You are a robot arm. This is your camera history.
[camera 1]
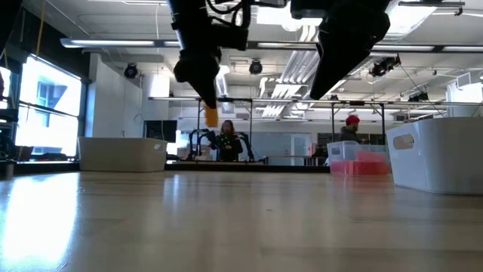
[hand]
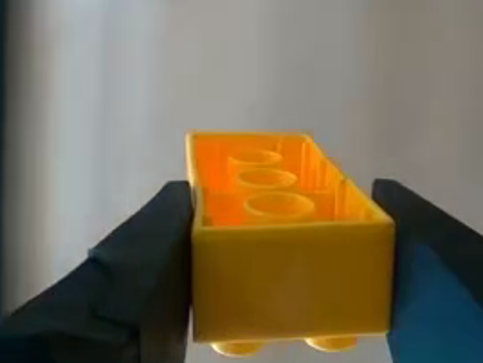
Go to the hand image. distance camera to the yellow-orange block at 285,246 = 8 centimetres
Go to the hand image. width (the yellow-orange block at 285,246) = 3 centimetres
